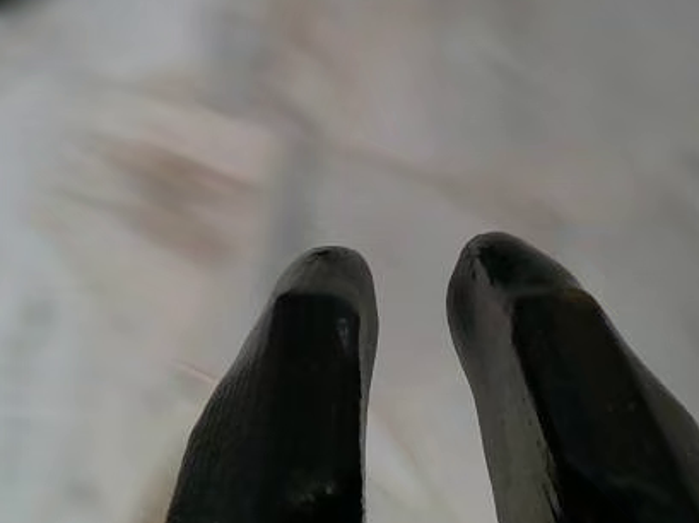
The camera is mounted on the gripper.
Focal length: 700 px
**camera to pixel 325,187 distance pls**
0.821 meters

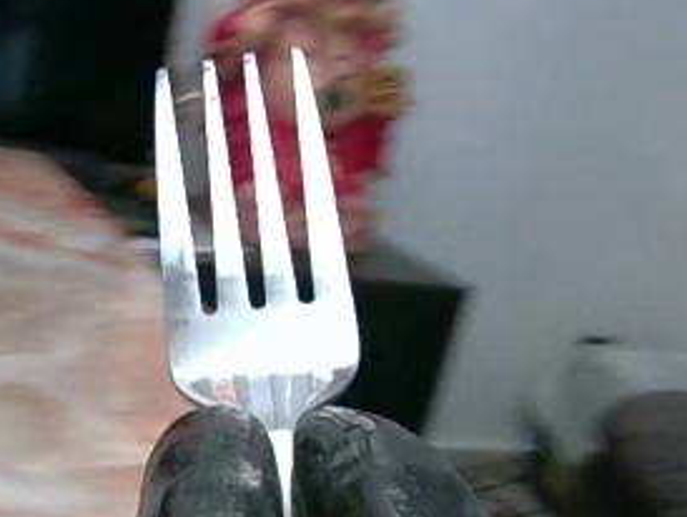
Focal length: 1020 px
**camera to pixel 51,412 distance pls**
0.362 meters

